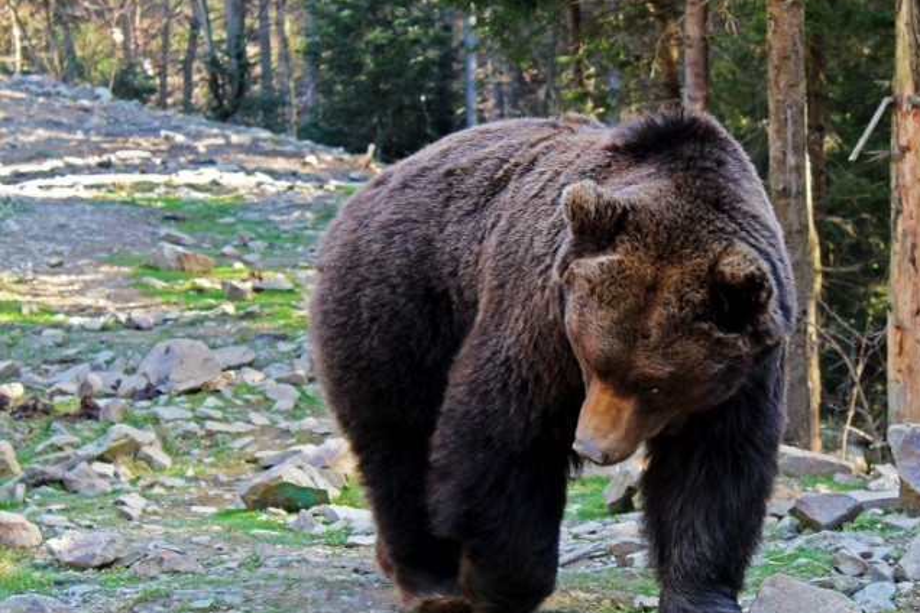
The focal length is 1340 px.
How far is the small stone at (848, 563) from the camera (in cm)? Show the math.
Endpoints: (831, 557), (868, 572)
Real span: about 19.1 cm
Span in the image = sqrt((868 - 831)^2 + (572 - 557)^2) = 40 px
Distance from the camera = focal length * real span / span in the image = 1340 * 19.1 / 40 = 639.9 cm
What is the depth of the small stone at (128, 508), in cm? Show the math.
Endpoints: (113, 504), (147, 504)
Real span: about 22.6 cm
Span in the image = 147 - 113 = 34 px
Distance from the camera = focal length * real span / span in the image = 1340 * 22.6 / 34 = 890.7 cm
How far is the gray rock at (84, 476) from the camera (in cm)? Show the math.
Endpoints: (63, 476), (113, 486)
Real span: about 36.3 cm
Span in the image = sqrt((113 - 63)^2 + (486 - 476)^2) = 51 px
Distance from the camera = focal length * real span / span in the image = 1340 * 36.3 / 51 = 953.8 cm
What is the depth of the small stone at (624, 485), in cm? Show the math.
Endpoints: (626, 463), (616, 513)
Real span: about 35.3 cm
Span in the image = sqrt((626 - 616)^2 + (513 - 463)^2) = 51 px
Distance from the camera = focal length * real span / span in the image = 1340 * 35.3 / 51 = 927.5 cm
